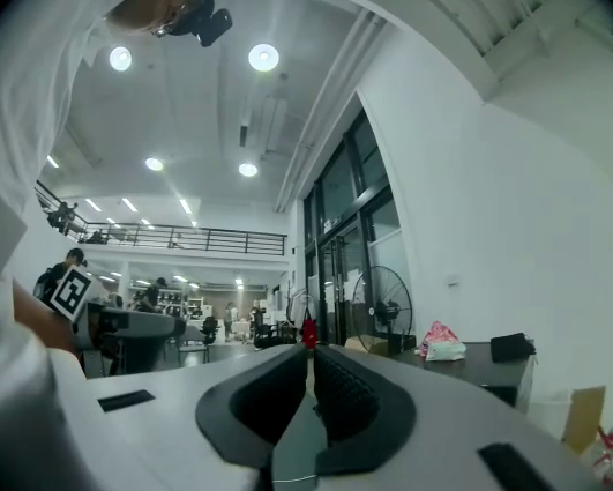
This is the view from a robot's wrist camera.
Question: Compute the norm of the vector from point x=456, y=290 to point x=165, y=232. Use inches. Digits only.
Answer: 276.7

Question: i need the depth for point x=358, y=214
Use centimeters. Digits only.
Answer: 276.0

